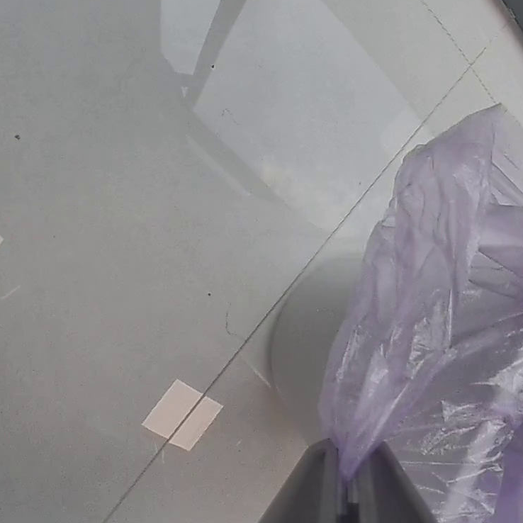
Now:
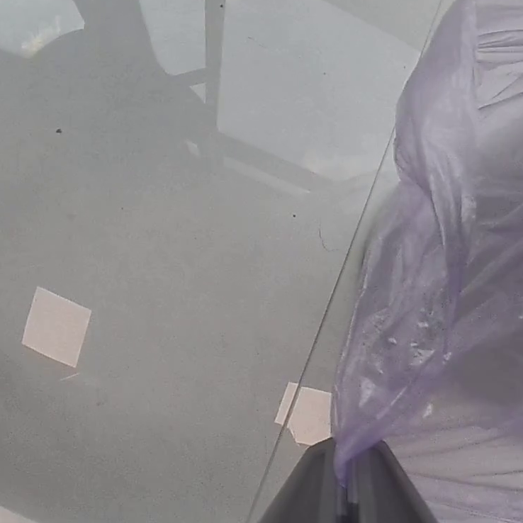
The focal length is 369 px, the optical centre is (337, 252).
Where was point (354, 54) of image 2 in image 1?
[318, 158]
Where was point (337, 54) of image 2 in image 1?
[303, 153]
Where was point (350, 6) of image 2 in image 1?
[333, 108]
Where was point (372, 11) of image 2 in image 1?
[352, 119]
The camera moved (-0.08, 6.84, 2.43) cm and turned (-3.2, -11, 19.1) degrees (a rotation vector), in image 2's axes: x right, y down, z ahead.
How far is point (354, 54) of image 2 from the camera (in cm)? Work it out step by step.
Same point in image 1: (318, 158)
Lens distortion: too large to triangulate
Estimated depth ≈ 29.3 cm
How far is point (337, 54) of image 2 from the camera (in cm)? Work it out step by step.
Same point in image 1: (303, 153)
Lens distortion: too large to triangulate
Estimated depth ≈ 28.8 cm
